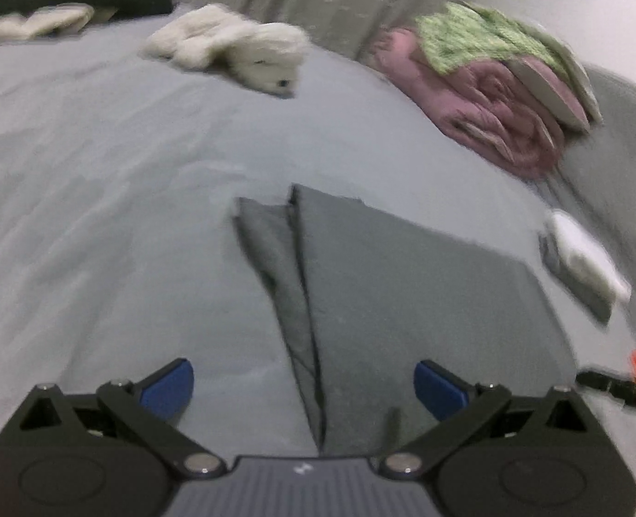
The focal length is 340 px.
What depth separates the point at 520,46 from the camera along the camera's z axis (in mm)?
772

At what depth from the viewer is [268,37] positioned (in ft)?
1.38

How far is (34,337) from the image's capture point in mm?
109

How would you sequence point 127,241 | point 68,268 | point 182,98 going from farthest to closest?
1. point 182,98
2. point 127,241
3. point 68,268

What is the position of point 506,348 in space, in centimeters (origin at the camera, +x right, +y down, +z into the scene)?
(15.6, 7.1, 24.6)

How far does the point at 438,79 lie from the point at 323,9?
1403 millimetres

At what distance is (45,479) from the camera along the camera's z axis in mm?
38

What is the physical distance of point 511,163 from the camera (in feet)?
3.15

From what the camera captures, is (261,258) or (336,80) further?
(336,80)

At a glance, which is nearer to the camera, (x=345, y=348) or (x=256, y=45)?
(x=345, y=348)

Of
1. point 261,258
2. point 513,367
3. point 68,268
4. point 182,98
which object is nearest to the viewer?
point 68,268

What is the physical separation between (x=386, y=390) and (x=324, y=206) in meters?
0.14

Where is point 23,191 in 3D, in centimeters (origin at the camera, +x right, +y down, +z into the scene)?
(-18.3, -4.6, 15.3)

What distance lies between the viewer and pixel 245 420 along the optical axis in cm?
13.4

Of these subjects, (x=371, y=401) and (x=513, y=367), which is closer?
(x=371, y=401)

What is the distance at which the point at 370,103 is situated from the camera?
0.72 metres

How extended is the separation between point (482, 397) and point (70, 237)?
200 millimetres

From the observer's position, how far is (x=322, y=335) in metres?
0.17

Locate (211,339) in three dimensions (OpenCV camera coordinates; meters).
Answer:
(-0.051, 0.038, 0.155)

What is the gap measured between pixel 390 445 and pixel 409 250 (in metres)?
0.16

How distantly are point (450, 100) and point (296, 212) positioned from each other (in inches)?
34.60

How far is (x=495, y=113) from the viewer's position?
871mm

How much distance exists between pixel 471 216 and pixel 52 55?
0.65m
